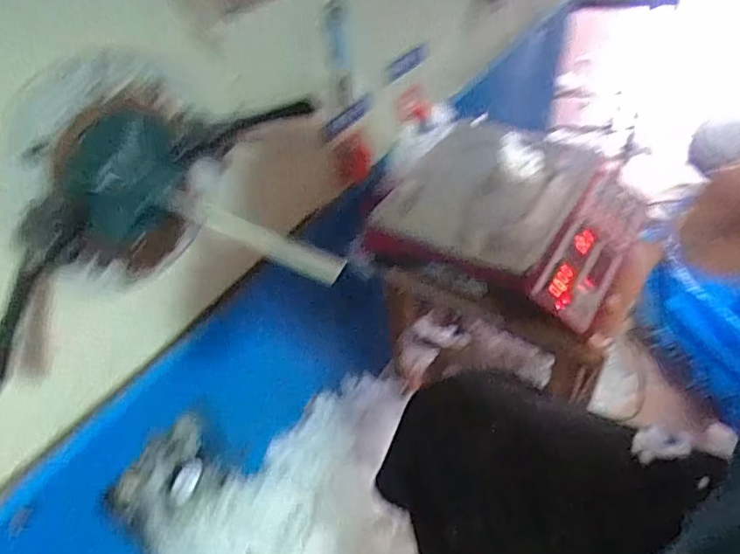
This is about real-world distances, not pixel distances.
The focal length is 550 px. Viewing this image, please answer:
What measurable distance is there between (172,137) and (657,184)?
170.7 cm

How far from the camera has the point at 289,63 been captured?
70.8 centimetres

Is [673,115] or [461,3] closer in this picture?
[461,3]

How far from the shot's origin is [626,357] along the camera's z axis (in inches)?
44.25

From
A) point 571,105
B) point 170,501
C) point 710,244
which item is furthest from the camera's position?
point 571,105

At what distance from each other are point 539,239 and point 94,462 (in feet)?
2.02

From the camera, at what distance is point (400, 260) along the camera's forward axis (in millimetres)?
774

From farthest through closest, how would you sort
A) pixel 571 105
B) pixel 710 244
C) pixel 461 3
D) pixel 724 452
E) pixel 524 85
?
pixel 571 105
pixel 524 85
pixel 461 3
pixel 710 244
pixel 724 452

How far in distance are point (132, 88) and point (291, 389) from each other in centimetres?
57.0

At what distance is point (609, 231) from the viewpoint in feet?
2.46

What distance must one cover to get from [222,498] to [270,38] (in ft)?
1.89

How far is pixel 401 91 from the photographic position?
788 millimetres

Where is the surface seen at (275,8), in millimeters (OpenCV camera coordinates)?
(-86, -246, 500)

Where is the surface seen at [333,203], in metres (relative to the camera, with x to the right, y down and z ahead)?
(-0.049, -0.100, 0.741)

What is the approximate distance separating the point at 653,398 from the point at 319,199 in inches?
33.07

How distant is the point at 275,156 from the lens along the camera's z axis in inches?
23.44

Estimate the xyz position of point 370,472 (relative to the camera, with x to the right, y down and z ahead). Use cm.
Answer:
(0.1, 29.5, 82.3)

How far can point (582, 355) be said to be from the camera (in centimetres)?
66.7

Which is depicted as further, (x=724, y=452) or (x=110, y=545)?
(x=110, y=545)

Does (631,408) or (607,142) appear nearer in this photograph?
(631,408)

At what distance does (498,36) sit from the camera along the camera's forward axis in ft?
3.29

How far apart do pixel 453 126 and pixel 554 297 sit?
34.2 cm

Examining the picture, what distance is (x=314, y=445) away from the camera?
0.79 metres
